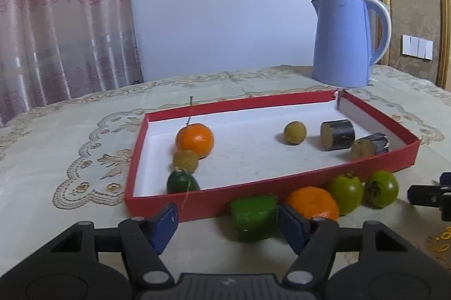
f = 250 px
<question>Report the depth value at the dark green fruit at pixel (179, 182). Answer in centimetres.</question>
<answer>18.8 cm</answer>
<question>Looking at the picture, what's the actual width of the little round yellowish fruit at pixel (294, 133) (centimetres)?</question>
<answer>2.8 cm</answer>
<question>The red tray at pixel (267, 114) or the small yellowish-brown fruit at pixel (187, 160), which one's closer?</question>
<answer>The small yellowish-brown fruit</answer>
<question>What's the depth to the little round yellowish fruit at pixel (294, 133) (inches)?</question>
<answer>11.3 in</answer>
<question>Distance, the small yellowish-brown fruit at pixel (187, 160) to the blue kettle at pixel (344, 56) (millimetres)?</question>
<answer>461 mm</answer>
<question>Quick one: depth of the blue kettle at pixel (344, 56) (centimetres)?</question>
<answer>49.8 cm</answer>
